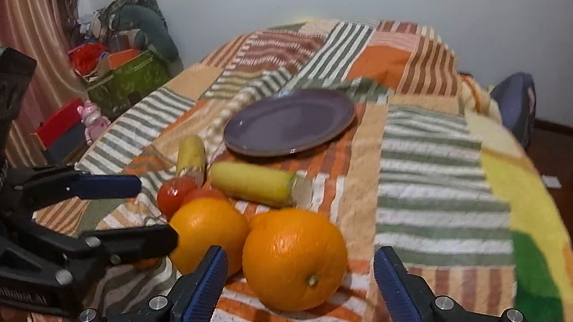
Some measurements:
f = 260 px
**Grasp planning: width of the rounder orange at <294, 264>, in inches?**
2.6 inches.

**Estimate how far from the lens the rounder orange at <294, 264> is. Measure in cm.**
14.0 centimetres.

